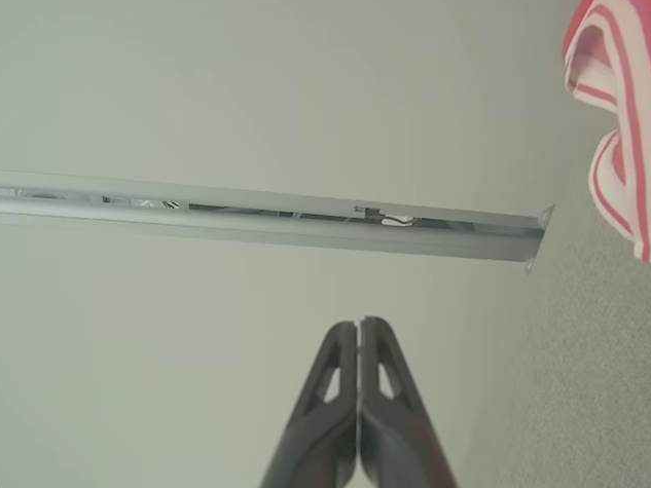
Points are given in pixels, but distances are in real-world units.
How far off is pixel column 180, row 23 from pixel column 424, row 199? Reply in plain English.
The vector from pixel column 424, row 199 to pixel column 180, row 23 has a length of 13.8 inches.
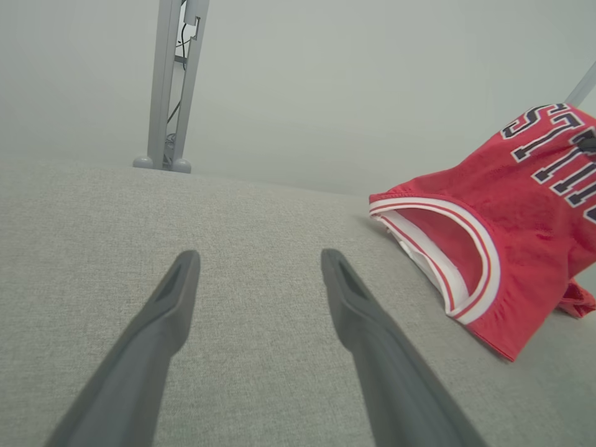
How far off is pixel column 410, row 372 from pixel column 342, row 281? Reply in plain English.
The vector from pixel column 342, row 281 to pixel column 410, row 372 has a length of 1.2 inches.
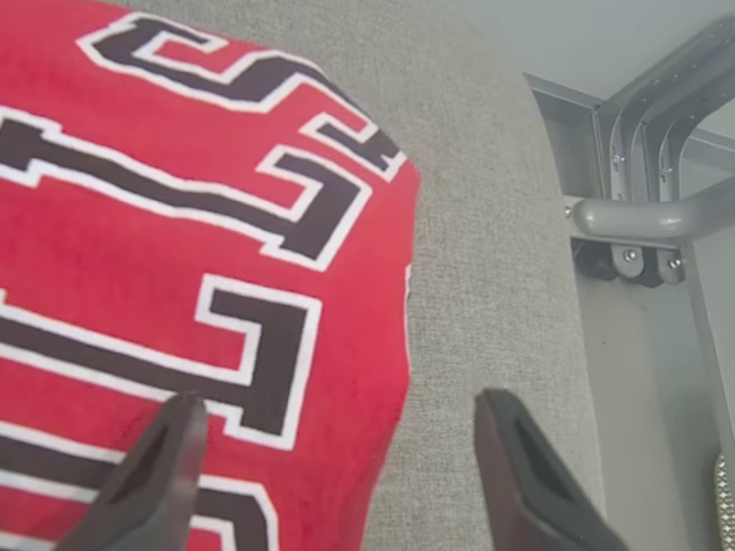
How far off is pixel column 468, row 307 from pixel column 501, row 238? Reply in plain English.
The vector from pixel column 501, row 238 to pixel column 468, row 307 has a length of 1.5 inches.
